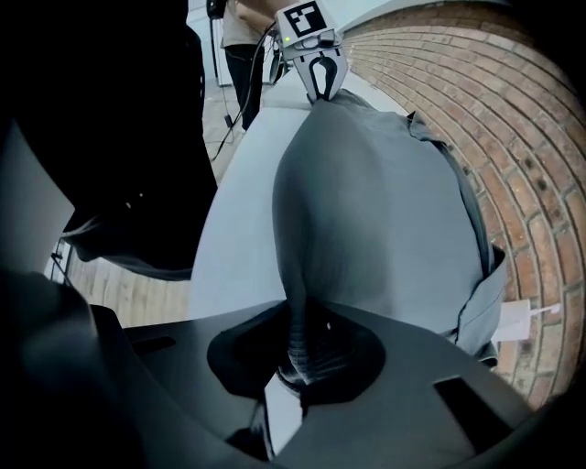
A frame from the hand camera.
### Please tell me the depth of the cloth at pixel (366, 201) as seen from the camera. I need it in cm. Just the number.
13.6

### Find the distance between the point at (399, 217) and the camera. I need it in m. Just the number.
0.139

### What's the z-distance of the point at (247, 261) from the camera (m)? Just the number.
0.122

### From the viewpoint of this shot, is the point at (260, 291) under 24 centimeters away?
Yes

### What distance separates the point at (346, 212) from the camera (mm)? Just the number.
133

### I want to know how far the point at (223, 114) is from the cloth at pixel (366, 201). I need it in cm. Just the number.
210.2

